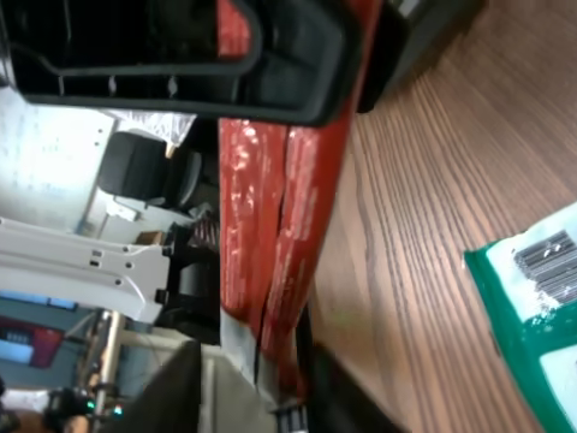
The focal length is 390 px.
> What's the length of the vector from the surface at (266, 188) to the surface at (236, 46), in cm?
About 2.6 cm
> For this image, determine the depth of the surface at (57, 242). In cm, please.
About 32.9 cm
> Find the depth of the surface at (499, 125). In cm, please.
About 30.6 cm
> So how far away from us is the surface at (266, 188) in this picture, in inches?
About 2.9 in
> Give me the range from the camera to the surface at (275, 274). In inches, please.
About 3.0 in
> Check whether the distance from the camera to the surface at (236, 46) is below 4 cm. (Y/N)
N
